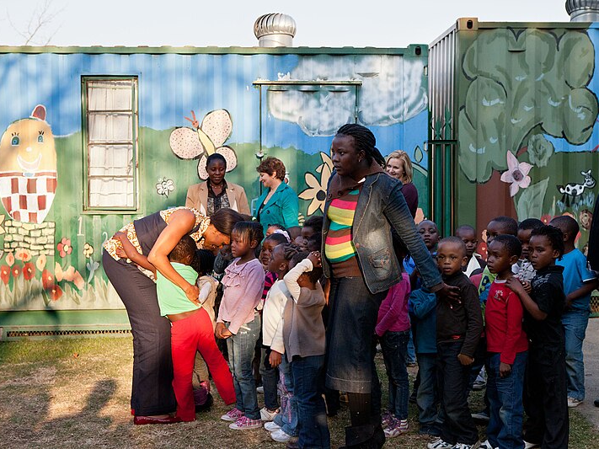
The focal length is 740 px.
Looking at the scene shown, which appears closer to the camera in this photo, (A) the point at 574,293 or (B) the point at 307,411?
(B) the point at 307,411

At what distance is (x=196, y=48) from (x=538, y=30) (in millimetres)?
4076

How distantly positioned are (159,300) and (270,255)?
34.9 inches

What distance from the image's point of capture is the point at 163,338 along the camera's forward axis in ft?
18.3

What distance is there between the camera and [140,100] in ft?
28.8

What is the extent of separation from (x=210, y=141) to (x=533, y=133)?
3.88 metres

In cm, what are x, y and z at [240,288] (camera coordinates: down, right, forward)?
(48, -44, 549)

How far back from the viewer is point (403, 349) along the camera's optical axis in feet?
17.3

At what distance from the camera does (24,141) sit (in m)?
8.76

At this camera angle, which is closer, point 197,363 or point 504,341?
point 504,341

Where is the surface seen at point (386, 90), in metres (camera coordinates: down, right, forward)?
(-1.61, 1.05, 8.88)

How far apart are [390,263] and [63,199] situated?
5534mm

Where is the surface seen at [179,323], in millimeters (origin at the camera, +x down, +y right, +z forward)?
(736, -892, 5484)

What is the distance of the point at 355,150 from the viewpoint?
177 inches

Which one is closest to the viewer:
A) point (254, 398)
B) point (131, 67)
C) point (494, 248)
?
point (494, 248)

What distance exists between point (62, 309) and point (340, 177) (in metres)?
5.34

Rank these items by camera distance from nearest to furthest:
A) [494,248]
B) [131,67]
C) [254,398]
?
[494,248] → [254,398] → [131,67]

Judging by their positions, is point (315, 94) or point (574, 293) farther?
point (315, 94)

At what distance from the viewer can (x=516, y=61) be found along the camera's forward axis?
8.78 meters

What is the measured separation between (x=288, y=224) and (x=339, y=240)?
2.72 metres

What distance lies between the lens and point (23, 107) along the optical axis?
8758 mm

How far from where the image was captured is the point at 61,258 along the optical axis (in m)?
8.77

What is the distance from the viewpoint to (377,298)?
441cm
